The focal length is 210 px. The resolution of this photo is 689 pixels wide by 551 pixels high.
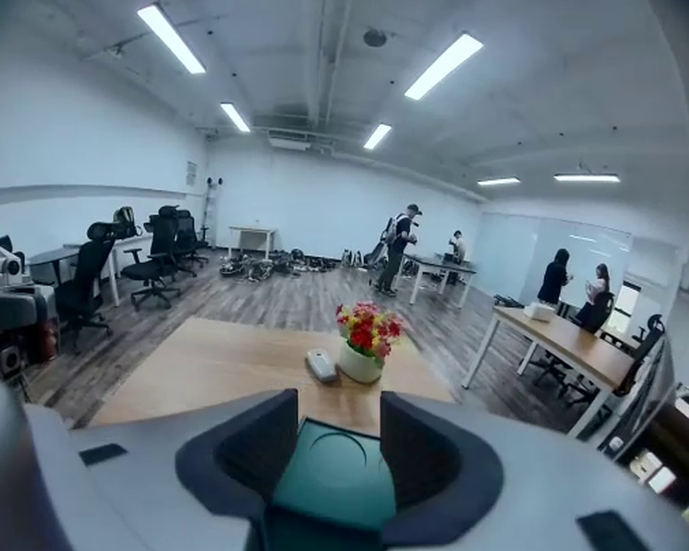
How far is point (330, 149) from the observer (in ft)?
15.111

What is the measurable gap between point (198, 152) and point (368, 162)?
14.151 feet

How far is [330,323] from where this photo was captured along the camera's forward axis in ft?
7.666

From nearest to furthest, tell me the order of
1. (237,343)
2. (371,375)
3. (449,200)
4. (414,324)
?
(371,375) → (237,343) → (414,324) → (449,200)

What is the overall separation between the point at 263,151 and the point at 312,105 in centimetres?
200.3

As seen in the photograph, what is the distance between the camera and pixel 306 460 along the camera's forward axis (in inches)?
8.50

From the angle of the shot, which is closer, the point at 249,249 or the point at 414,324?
the point at 414,324

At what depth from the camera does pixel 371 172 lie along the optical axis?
206.73 inches

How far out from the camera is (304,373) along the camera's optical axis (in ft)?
1.581

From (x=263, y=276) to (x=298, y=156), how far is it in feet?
11.300

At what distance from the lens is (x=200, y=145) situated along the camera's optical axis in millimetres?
4158

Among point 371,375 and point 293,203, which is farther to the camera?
point 293,203

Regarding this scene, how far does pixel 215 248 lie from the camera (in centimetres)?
525.1

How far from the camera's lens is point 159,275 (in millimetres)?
1874

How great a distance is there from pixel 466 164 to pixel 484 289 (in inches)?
139.72

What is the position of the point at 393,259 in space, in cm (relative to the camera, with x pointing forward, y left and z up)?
(356.7, -84.9, 29.4)

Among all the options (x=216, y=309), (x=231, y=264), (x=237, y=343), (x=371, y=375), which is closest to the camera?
(x=371, y=375)

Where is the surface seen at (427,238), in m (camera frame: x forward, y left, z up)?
(5.775, -2.401, 1.097)

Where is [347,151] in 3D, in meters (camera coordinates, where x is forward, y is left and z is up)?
(4.745, -0.093, 3.085)

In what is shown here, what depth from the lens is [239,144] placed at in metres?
4.660

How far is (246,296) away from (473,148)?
5972 millimetres

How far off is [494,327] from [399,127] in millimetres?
4837
